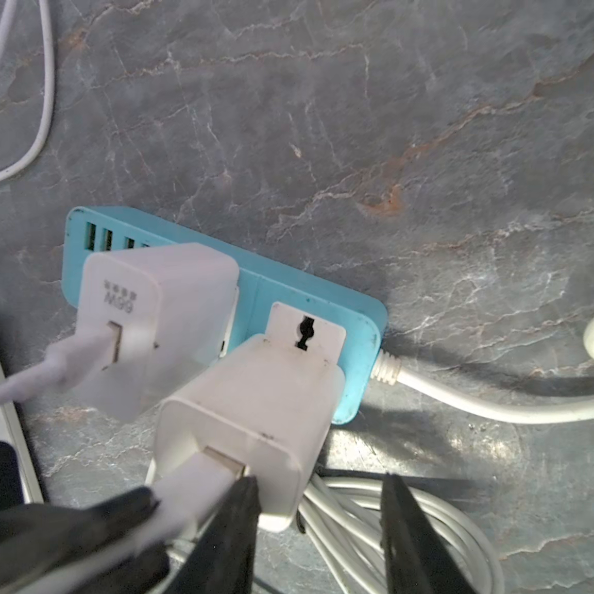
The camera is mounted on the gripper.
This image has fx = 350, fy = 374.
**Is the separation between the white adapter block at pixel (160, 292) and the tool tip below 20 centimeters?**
Yes

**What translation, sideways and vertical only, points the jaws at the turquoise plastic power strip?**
Left by 9.4 centimeters and up by 4.6 centimeters

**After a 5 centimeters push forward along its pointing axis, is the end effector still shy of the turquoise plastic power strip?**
Yes

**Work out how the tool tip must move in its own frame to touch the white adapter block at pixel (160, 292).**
Left by 4.6 centimeters, up by 4.5 centimeters and forward by 2.8 centimeters

